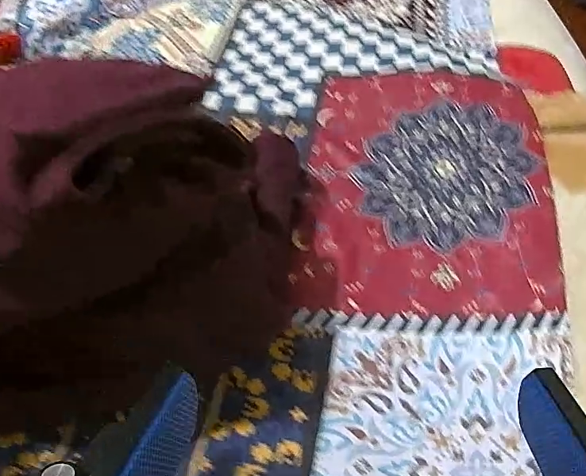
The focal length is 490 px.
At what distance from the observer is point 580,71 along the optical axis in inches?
16.85

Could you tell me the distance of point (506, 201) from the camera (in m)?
0.28

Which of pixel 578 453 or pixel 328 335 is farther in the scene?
pixel 328 335

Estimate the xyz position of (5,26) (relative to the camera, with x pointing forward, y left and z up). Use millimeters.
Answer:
(603, 447, 320)

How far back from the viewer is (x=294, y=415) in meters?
0.24

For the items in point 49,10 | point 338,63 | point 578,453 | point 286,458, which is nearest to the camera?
point 578,453

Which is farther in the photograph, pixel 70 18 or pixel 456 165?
pixel 70 18

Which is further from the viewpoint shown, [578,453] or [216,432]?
[216,432]

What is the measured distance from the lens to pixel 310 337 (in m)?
0.27

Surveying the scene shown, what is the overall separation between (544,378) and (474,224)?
20.0 cm

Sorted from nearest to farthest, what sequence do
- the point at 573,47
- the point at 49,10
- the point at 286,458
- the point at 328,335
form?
the point at 286,458 → the point at 328,335 → the point at 573,47 → the point at 49,10

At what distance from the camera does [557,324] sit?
0.764 feet

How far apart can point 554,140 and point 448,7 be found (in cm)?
24.9

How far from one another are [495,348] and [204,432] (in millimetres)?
159

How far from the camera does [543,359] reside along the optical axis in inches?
8.92

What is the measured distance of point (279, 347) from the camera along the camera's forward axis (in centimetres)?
26.4

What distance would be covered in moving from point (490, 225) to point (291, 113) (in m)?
0.18

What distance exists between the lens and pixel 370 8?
0.48 meters

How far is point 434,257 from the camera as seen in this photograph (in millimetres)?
281

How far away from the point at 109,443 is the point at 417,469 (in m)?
0.17

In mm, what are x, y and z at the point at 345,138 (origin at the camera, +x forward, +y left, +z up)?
(347, -37, 72)

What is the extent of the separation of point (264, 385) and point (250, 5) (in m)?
0.37

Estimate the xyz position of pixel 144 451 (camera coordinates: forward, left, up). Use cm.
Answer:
(8.2, 2.9, -3.9)
